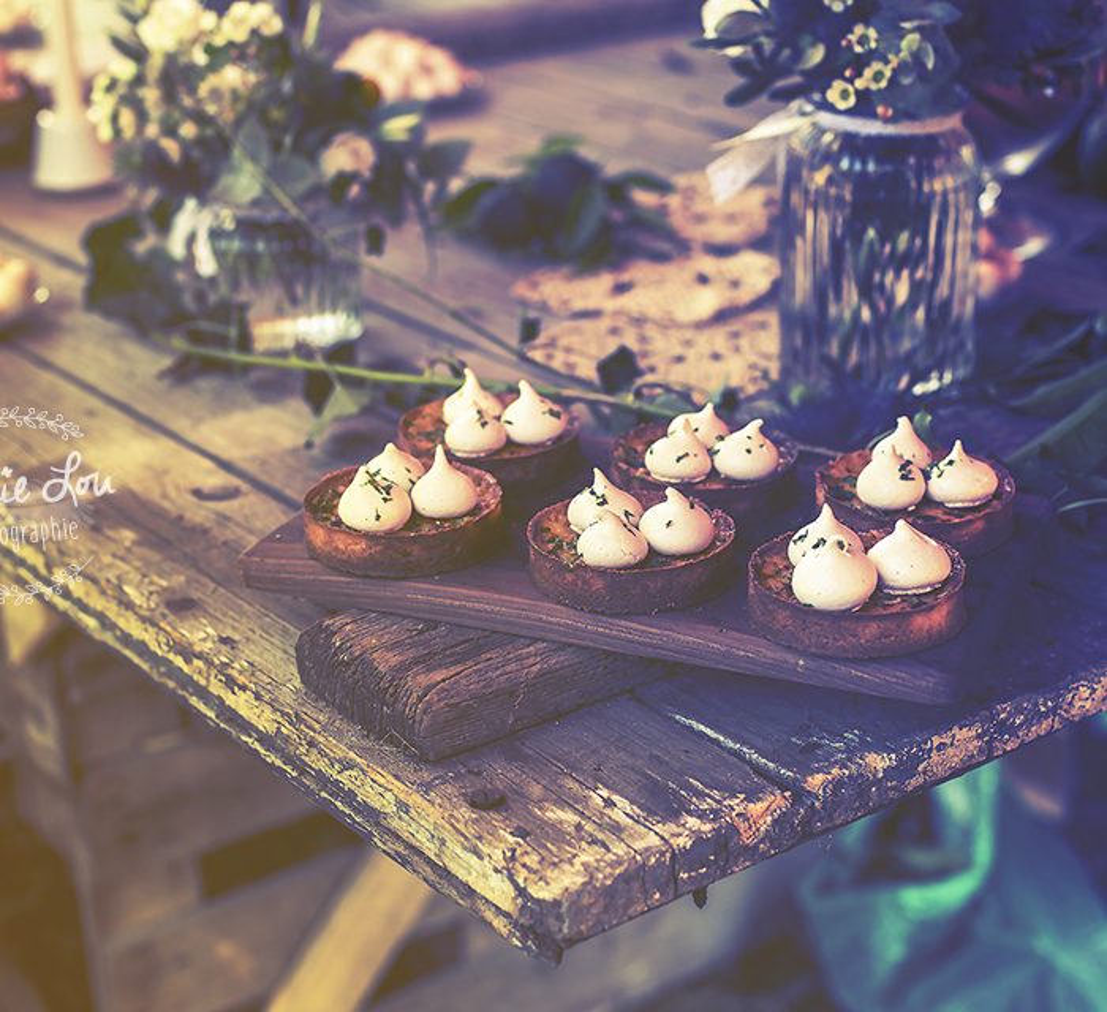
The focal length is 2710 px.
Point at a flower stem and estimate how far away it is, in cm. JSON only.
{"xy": [404, 380], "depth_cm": 125.3}
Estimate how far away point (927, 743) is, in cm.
101.3
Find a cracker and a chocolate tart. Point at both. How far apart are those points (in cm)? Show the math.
Cracker: at (655, 288), depth: about 149.2 cm
Chocolate tart: at (856, 626), depth: about 100.2 cm
Gap across the image: about 17.4 cm
Depth gap = 149.2 - 100.2 = 49.0 cm
Distance = sqrt(gap across the image^2 + depth gap^2) = sqrt(17.4^2 + 49.0^2) = 52.0 cm
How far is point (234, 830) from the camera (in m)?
1.67
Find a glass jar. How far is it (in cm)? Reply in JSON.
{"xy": [878, 255], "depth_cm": 129.4}
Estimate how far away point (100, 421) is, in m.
1.35
